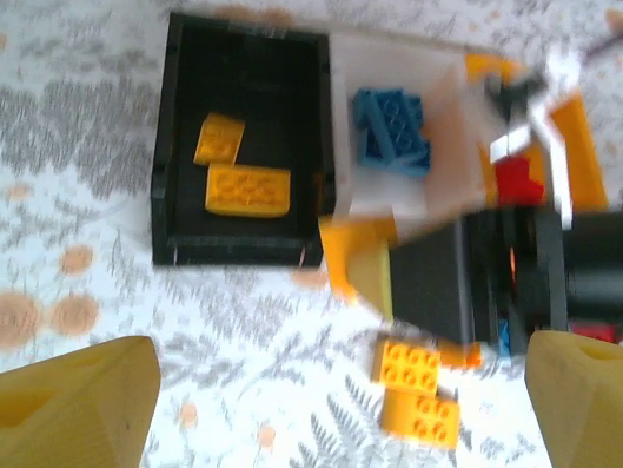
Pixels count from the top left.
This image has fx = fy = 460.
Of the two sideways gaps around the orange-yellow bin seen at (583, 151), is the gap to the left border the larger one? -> Yes
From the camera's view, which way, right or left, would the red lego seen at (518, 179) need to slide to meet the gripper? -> Left
